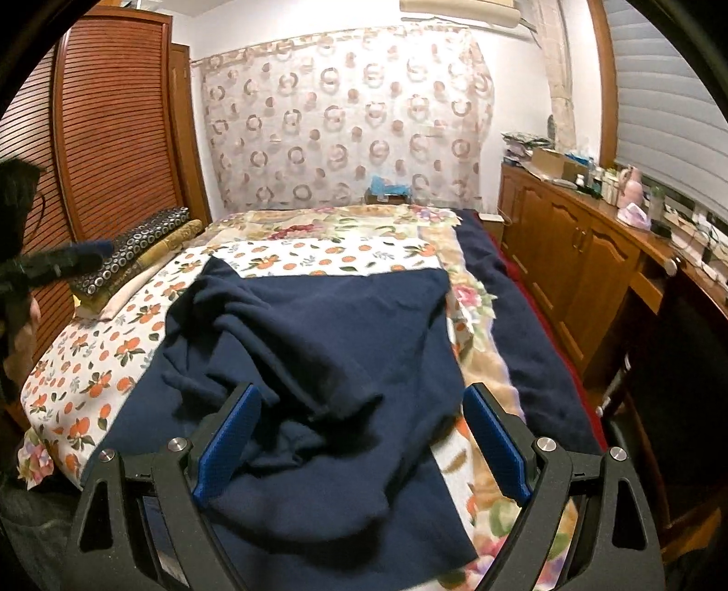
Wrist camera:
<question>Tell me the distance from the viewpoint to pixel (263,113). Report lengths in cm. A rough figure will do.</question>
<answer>Somewhere near 177cm.</answer>
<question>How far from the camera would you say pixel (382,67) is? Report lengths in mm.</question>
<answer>I'd say 1577mm.</answer>
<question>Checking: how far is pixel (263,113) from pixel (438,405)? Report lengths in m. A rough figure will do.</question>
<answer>I get 2.32m.</answer>
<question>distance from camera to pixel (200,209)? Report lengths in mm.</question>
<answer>Its depth is about 1951mm.</answer>
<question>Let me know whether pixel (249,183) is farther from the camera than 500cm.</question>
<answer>No</answer>
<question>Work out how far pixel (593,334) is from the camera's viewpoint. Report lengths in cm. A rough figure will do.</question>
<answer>Depth: 96cm.</answer>
